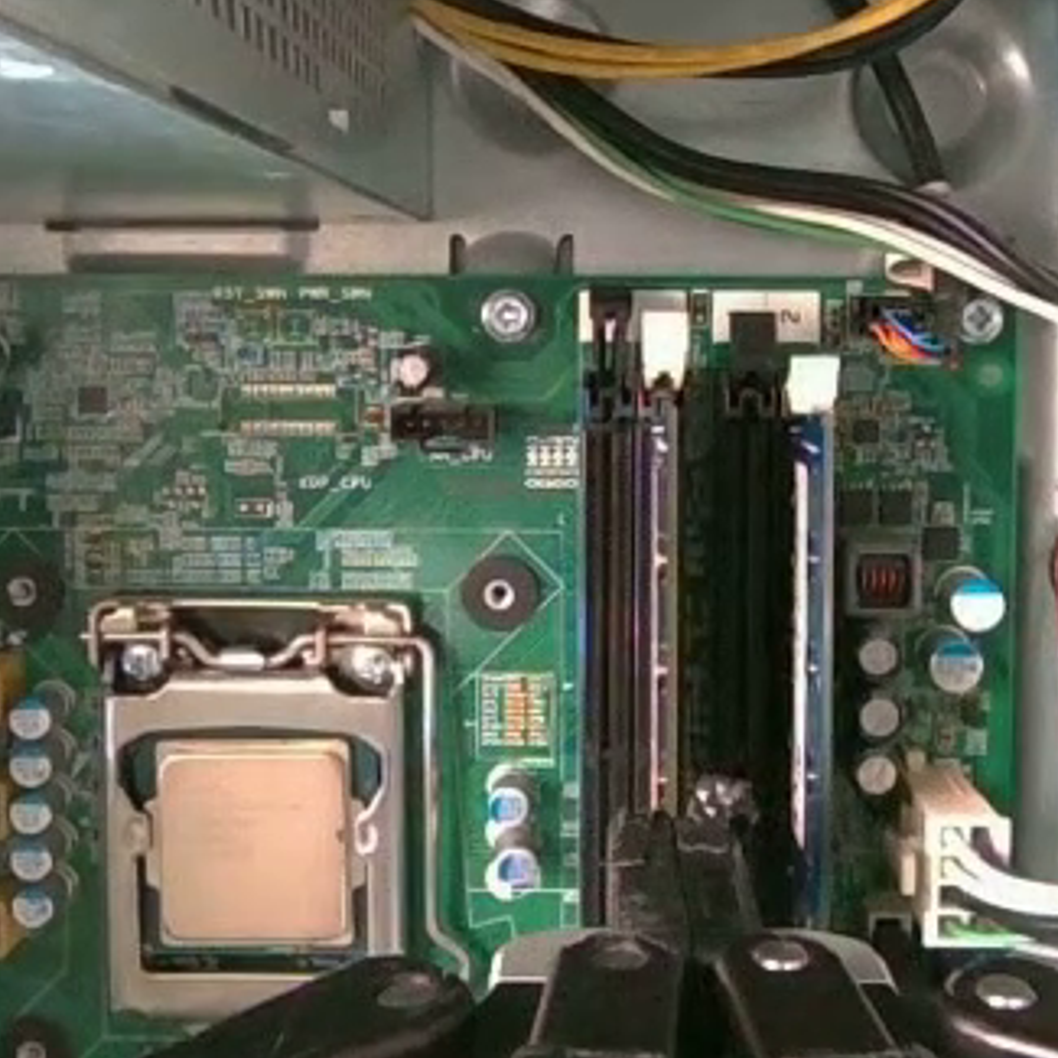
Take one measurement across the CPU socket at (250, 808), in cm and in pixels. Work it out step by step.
Physical size ≈ 4.7 cm
Opposite edges: (105, 808), (411, 808)
Apparent size = 411 - 105 = 306 px
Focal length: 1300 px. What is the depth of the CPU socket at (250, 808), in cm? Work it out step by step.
Distance = focal length * physical size / apparent size = 1300 * 4.7 / 306 = 20.0 cm
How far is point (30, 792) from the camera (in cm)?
19.9
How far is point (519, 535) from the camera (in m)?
0.20
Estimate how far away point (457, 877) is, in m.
0.20
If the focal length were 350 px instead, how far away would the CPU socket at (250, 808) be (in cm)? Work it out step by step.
Distance = focal length * physical size / apparent size = 350 * 4.7 / 306 = 5.4 cm
